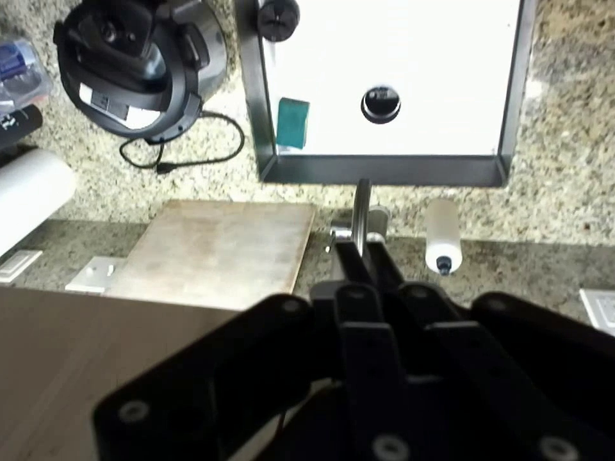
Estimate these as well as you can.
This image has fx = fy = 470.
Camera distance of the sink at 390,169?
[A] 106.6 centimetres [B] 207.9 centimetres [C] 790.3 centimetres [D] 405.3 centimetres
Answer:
A
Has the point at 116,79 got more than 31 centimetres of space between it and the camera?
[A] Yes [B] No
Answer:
A
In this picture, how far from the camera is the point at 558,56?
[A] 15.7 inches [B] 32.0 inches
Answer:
B
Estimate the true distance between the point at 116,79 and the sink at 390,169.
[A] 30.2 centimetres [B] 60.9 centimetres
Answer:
B
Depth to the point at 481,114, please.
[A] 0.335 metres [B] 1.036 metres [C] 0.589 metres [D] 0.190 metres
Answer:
B
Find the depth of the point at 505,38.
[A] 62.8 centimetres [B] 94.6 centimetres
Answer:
B
